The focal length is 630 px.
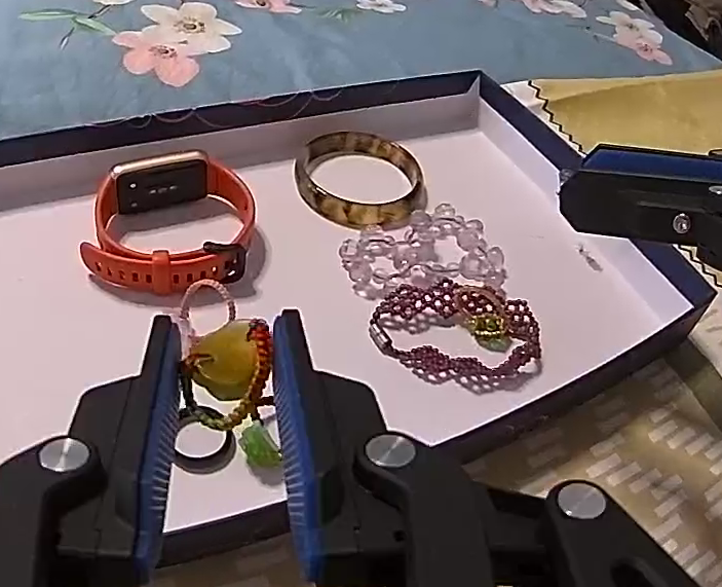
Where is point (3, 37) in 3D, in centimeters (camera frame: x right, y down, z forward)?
(-29.1, -20.6, 42.9)

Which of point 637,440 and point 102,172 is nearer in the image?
point 637,440

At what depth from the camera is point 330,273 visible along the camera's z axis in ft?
0.850

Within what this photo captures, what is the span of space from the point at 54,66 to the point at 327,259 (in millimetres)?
316

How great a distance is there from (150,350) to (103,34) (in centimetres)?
45.6

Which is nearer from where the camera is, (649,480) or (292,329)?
(292,329)

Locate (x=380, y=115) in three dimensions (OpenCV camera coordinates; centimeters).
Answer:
(1.2, -9.2, 32.4)

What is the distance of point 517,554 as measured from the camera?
74mm

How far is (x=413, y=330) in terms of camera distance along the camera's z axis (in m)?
0.245

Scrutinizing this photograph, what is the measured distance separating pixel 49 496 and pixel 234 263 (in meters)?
0.177

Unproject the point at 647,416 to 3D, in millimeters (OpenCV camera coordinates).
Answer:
(117, 53, 236)

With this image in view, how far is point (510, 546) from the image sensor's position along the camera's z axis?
7.4 centimetres

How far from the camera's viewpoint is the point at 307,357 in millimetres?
107

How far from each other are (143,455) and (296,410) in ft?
0.080

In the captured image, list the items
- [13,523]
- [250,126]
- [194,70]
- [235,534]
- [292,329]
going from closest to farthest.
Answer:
[13,523] < [292,329] < [235,534] < [250,126] < [194,70]

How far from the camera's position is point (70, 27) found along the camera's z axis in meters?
0.457

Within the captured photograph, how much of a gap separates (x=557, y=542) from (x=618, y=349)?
20.5 cm

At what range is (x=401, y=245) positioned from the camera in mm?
274

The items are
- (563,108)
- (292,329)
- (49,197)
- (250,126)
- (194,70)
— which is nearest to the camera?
(292,329)

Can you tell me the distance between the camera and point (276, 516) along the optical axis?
165mm

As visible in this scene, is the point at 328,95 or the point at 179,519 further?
the point at 328,95

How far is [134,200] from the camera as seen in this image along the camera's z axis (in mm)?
253
